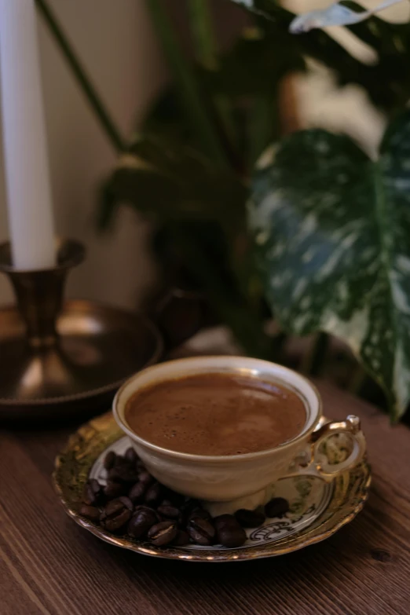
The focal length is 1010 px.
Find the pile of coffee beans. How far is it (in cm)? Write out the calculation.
Pixel: (162, 509)
Edges: (84, 492), (282, 515)
Apparent span = √((282 − 84)² + (515 − 492)²) = 199 px
True span ≈ 8.5 cm
Depth = focal length × true span / apparent span = 1010 × 8.5 / 199 = 43.1 cm
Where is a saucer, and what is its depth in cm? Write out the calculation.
Pixel: (262, 539)
Edges: (53, 478), (354, 516)
Apparent span = √((354 − 53)² + (516 − 478)²) = 303 px
True span ≈ 13.5 cm
Depth = focal length × true span / apparent span = 1010 × 13.5 / 303 = 45.0 cm
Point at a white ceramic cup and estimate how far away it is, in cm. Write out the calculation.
Pixel: (240, 466)
Edges: (115, 419), (363, 450)
Apparent span = √((363 − 115)² + (450 − 419)²) = 250 px
True span ≈ 10.6 cm
Depth = focal length × true span / apparent span = 1010 × 10.6 / 250 = 42.8 cm
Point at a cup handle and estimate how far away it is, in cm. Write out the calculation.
Pixel: (326, 433)
Edges: (311, 474), (360, 420)
Apparent span = √((360 − 311)² + (474 − 420)²) = 73 px
True span ≈ 3.1 cm
Depth = focal length × true span / apparent span = 1010 × 3.1 / 73 = 42.9 cm
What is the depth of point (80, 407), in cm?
51.6
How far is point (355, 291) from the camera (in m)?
0.504
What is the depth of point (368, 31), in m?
0.548
